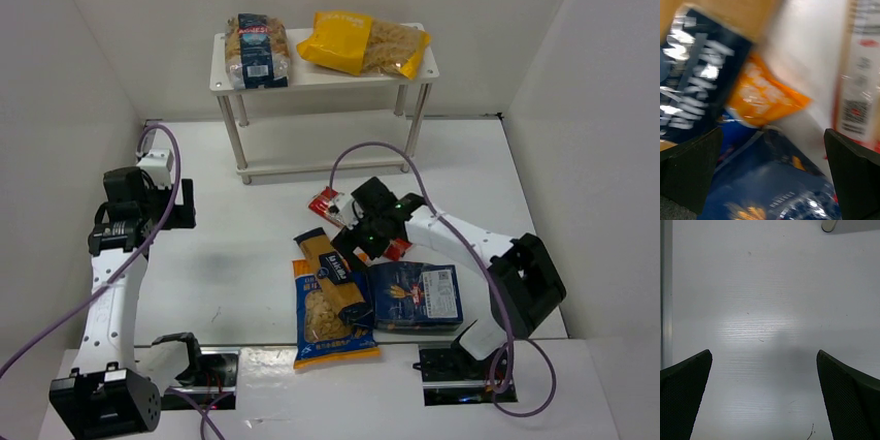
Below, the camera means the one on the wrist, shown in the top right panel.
Input: How far must you still advance to be level with the red pack seen at (876, 78)? Use a full sentence.
Output: The remaining forward travel before the fingers are even with the red pack seen at (876, 78) is 0.044 metres.
Input: The distance from the gripper fingertips to the dark blue pack seen at (780, 183) is what? Use a full sentence.
Output: The dark blue pack seen at (780, 183) lies roughly 0.068 metres from the fingertips.
Input: How far left or right of the fingertips is the red pack seen at (876, 78)? Use a full sentence.
Output: In the left-right direction, the red pack seen at (876, 78) is displaced from the claw by 0.093 metres right.
